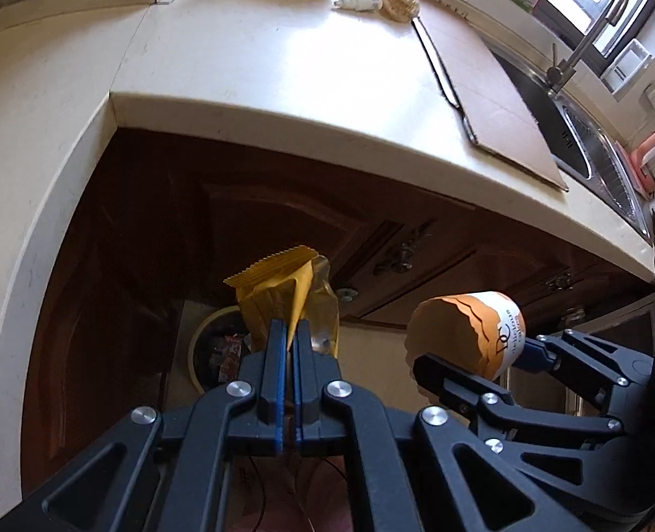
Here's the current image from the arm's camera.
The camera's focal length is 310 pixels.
So how far away from us is point 156,421 in this picture? (Unit: centimetres)
Answer:
7
i need the depth for the crumpled golden foil bag
(Unit: centimetres)
Answer:
14
Need depth of the cream counter @ 274,60 from the camera. (Unit: centimetres)
Answer:
25
Find the round trash bin and give the pixel.
Answer:
211,348
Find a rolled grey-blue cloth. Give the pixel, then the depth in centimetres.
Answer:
not in this picture
I'm checking: point 185,121 further than 50 centimetres from the camera? (yes/no)
Answer:
no
